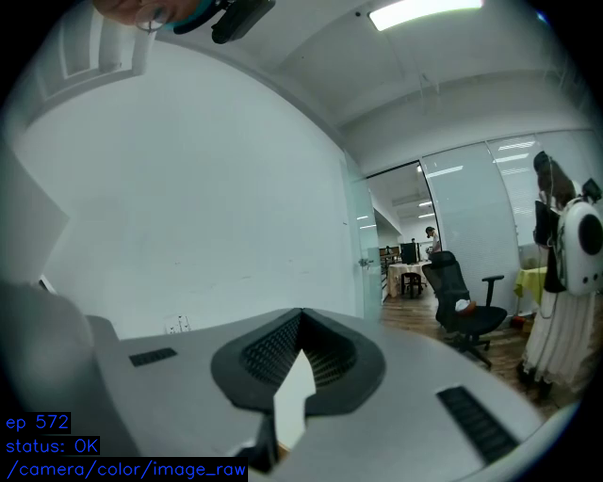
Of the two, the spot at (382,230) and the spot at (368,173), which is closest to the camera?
spot at (368,173)
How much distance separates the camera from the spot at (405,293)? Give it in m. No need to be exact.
2.5
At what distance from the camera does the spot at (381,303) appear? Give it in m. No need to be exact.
1.6
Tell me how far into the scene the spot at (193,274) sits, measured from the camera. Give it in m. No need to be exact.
0.4
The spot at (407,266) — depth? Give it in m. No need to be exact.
2.2
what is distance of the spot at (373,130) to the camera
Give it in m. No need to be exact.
1.8
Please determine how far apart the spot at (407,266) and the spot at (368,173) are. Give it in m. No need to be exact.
1.8
